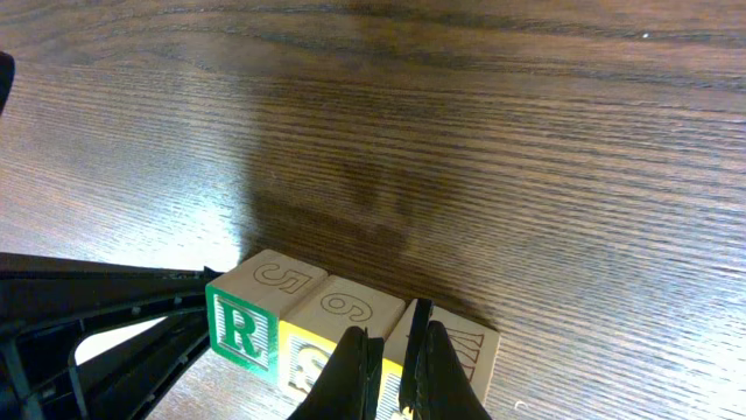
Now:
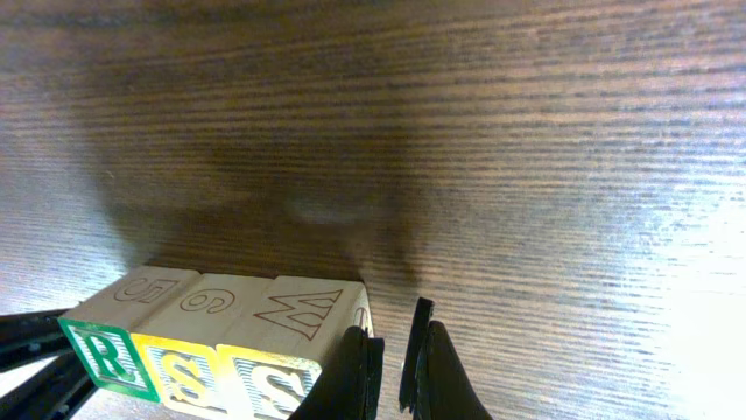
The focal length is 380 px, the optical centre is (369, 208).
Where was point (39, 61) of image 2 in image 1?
[240, 66]
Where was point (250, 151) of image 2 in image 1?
[425, 181]
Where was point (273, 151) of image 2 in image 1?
[449, 185]
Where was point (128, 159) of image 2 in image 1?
[296, 164]
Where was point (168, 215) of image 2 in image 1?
[318, 221]
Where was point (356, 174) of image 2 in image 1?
[529, 222]
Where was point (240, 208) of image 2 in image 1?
[396, 229]
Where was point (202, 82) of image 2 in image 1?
[399, 113]
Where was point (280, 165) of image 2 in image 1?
[453, 199]
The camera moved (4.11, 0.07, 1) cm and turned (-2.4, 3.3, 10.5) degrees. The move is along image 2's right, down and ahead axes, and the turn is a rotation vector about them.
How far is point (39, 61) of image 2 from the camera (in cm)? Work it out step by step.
Match in image 1: (240, 66)
Lens distortion: small
Without the rotation = (240, 66) rotated by (2.4, -3.3, -10.5) degrees = (187, 73)
Shift in x = 187 - 39 = 148 px
Pixels from centre = 187 - 369 = -182 px
Depth = (focal length × move right - pixels from centre × move ahead) / shift = (380 × 4.11 - (-182) × 1) / 148 = (1561.8 - (-182)) / 148 = 1743.8 / 148 = 11.8 cm
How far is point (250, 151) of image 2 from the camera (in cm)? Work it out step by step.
Match in image 1: (425, 181)
Lens distortion: small
Without the rotation = (425, 181) rotated by (2.4, -3.3, -10.5) degrees = (396, 157)
Shift in x = 396 - 250 = 146 px
Pixels from centre = 396 - 369 = 27 px
Depth = (focal length × move right - pixels from centre × move ahead) / shift = (380 × 4.11 - 27 × 1) / 146 = (1561.8 - 27) / 146 = 1534.8 / 146 = 10.5 cm
